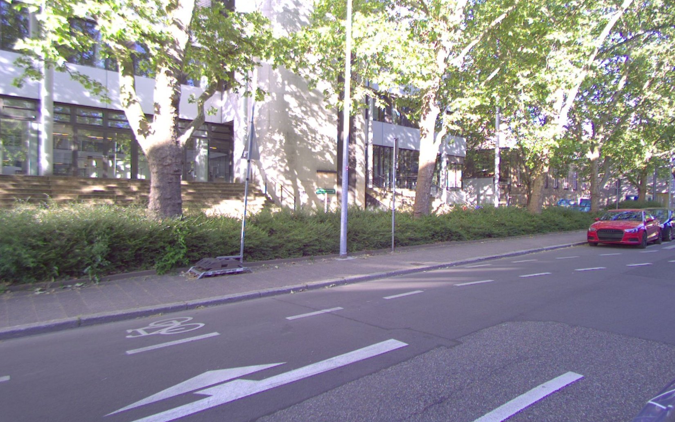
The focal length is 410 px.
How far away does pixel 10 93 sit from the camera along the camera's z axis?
16197mm

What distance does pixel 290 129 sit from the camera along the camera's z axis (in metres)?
19.2

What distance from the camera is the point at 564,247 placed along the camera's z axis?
576 inches

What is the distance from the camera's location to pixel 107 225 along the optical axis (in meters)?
7.30

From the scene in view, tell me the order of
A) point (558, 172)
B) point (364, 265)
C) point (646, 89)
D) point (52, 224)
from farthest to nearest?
point (558, 172), point (646, 89), point (364, 265), point (52, 224)

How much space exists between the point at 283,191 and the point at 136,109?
1071 centimetres

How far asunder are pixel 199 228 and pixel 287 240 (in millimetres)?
2300

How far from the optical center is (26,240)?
667cm

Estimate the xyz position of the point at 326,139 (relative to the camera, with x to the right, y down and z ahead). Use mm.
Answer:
(-533, -3483, 20559)

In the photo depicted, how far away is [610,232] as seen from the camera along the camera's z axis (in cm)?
1502

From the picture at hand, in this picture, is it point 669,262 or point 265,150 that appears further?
point 265,150

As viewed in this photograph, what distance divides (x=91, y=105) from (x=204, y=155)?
231 inches

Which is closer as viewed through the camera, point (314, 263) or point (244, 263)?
point (244, 263)

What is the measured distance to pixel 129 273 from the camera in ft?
24.3

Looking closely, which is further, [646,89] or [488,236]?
[646,89]

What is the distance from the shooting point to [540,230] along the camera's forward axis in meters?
18.6

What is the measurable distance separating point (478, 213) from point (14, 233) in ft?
52.3

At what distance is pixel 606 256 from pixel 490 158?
1315 inches

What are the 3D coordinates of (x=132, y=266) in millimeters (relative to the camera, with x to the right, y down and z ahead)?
(-3845, 1004, 7607)

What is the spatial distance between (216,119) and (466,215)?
45.3 ft

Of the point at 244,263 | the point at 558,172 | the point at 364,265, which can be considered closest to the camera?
the point at 244,263

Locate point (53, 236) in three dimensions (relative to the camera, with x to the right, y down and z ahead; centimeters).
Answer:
(-486, 42, 695)

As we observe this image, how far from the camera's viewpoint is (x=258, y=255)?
9310 mm
